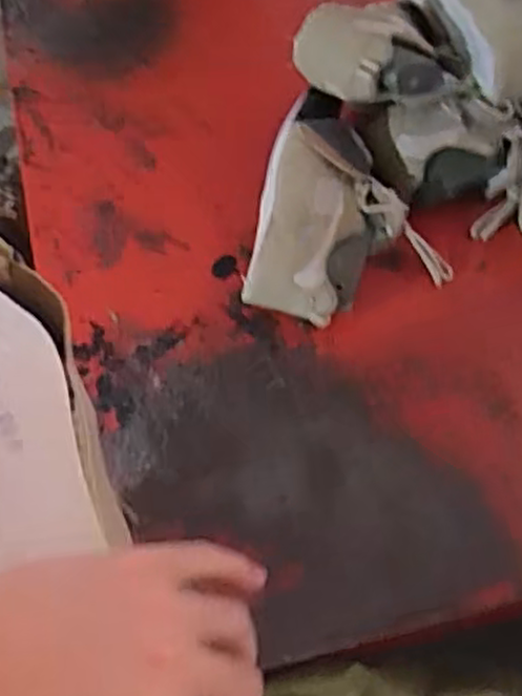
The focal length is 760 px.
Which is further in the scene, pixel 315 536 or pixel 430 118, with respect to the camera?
pixel 430 118

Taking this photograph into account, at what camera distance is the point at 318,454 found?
2.372ft

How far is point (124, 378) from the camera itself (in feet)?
2.52

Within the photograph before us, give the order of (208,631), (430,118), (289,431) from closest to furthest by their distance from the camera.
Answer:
(208,631) → (289,431) → (430,118)

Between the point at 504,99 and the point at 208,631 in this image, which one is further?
the point at 504,99

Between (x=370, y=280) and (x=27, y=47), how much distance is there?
21.26 inches

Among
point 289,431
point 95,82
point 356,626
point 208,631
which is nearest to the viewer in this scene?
point 208,631

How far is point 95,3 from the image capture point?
105.9 centimetres

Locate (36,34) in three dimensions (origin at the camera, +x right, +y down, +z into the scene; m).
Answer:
(-0.298, -0.416, 1.052)

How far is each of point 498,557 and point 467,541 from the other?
0.099ft

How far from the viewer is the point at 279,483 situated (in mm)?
707

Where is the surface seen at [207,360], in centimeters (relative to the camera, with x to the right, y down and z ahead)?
(-5.4, 1.3, 77.3)

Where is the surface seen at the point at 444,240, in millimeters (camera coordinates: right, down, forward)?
(203, -118, 842)

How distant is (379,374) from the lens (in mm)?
754

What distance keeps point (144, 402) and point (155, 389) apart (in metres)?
0.02

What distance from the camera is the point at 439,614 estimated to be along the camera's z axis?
0.65 m

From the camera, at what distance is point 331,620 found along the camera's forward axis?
0.64m

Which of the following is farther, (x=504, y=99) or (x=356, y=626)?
(x=504, y=99)

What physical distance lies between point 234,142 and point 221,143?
1.9 centimetres

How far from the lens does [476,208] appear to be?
84.3 centimetres

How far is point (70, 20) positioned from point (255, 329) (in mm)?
562

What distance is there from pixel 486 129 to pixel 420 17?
0.460 ft

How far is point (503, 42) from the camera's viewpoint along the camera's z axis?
730mm
